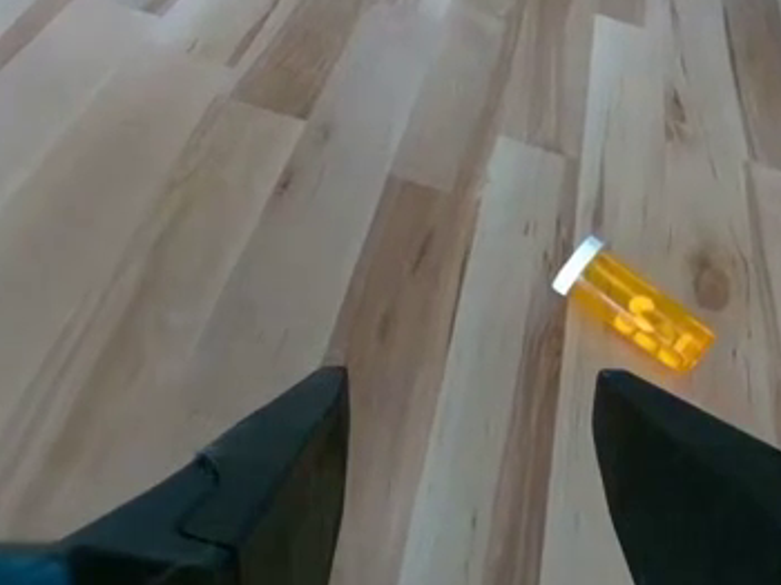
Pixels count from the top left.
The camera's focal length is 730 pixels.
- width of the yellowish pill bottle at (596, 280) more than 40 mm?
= no
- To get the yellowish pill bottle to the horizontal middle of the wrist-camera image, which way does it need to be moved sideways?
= left
